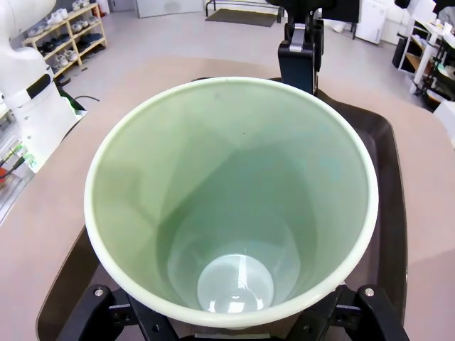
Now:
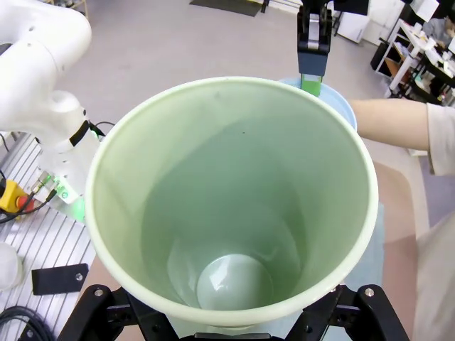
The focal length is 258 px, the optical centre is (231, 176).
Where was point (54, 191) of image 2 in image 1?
[22, 159]
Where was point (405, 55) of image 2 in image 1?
[424, 45]
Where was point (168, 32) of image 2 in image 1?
[183, 46]
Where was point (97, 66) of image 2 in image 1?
[113, 81]
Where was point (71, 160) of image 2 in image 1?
[33, 117]
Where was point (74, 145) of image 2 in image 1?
[32, 97]
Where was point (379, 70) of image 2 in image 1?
[401, 68]
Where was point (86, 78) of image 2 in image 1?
[102, 93]
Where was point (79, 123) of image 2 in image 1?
[39, 75]
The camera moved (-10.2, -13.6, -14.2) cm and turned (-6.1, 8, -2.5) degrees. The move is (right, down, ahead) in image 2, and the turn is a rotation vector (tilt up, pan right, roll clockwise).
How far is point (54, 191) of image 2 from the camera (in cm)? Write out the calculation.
Same point in image 1: (22, 159)
Lens distortion: too large to triangulate
Estimated depth ≈ 49.8 cm
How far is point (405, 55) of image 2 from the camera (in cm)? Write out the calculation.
Same point in image 1: (424, 45)
Lens distortion: too large to triangulate
Estimated depth ≈ 198.5 cm
